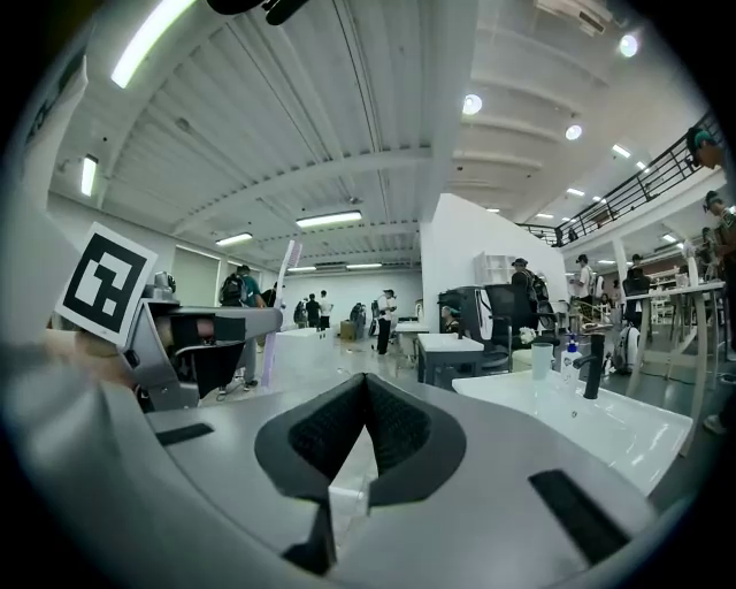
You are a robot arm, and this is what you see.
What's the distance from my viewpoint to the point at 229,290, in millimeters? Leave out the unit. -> 1667
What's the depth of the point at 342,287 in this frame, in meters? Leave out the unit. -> 5.166
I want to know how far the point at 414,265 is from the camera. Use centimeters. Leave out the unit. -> 518.8
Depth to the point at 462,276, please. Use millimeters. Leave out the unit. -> 3247
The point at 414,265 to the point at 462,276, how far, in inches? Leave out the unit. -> 81.4
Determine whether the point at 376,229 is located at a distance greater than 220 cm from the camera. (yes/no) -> yes
